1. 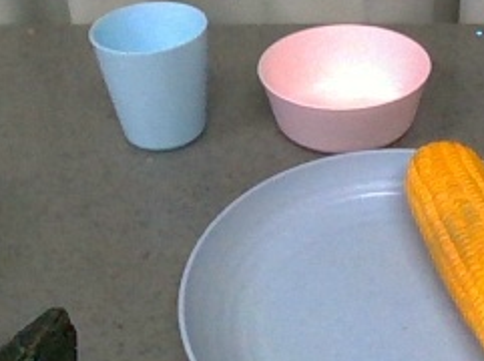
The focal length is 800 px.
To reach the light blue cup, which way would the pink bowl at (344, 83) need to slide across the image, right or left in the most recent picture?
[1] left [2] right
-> [1] left
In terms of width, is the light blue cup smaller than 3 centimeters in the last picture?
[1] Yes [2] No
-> [2] No
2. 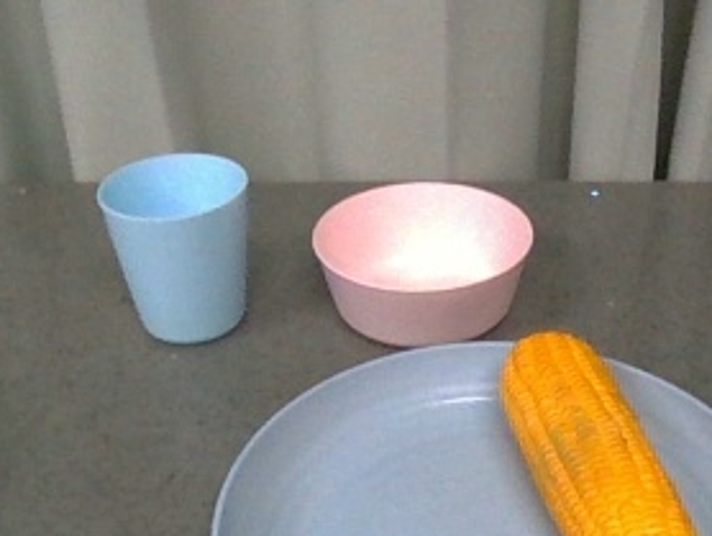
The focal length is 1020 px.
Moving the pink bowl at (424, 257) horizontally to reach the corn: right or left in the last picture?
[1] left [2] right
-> [2] right
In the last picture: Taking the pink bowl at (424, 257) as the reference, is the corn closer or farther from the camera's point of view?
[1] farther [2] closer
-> [2] closer
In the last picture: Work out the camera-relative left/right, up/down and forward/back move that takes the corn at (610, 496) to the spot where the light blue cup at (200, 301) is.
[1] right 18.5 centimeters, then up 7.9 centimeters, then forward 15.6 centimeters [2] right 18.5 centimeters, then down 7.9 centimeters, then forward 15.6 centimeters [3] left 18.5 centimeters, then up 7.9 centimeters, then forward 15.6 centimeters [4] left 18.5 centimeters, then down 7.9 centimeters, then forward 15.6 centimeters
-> [3] left 18.5 centimeters, then up 7.9 centimeters, then forward 15.6 centimeters
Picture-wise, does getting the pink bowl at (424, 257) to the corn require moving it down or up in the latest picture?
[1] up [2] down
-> [2] down
